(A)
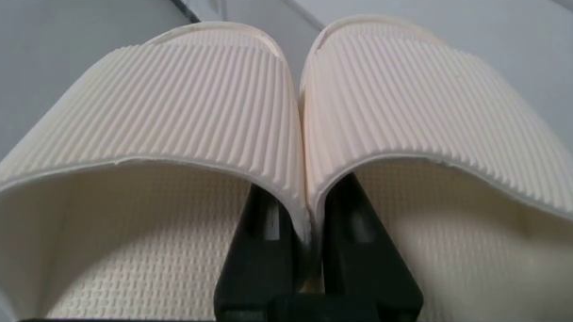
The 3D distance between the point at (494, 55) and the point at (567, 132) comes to 12.5 cm.
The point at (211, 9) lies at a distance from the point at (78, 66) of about 71.4 cm.
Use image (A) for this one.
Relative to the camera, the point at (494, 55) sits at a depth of 39.0 cm.
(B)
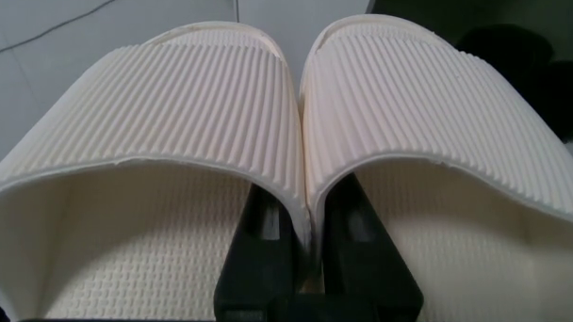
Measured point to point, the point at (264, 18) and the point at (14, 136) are 65.9 cm apart.
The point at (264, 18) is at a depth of 69.0 cm.
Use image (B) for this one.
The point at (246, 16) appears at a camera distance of 75.2 cm.
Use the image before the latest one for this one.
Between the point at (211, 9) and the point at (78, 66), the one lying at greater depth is the point at (78, 66).
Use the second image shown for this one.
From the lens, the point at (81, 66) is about 80.9 cm away.
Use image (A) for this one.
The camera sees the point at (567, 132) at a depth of 37.4 cm.
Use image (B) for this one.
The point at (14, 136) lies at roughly 72.0 cm from the camera.
